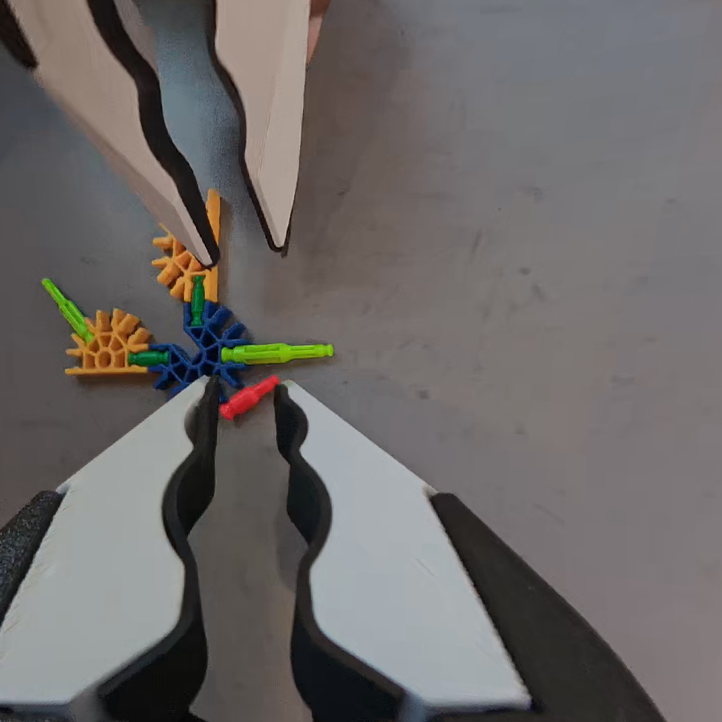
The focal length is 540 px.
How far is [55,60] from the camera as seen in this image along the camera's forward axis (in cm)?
13.0

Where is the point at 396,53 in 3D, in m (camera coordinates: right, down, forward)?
(0.007, -0.090, 0.186)

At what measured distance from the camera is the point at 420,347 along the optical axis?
0.551ft

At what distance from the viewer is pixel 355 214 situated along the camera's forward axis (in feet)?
0.59

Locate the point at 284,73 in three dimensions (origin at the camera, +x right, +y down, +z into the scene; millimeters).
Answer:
(-20, -66, 138)

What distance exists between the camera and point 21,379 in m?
0.20

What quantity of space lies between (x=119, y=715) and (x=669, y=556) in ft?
0.45

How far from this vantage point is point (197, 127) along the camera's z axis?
19.9 cm

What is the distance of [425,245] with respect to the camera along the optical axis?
0.567ft

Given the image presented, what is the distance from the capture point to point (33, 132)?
0.719 ft

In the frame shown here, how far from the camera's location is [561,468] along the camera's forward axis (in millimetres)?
154

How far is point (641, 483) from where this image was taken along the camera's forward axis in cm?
14.9

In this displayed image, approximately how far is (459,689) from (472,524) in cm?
3.2

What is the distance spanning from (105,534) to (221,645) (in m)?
0.11

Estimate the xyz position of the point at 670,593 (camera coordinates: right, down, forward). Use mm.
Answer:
(74, 59, 144)
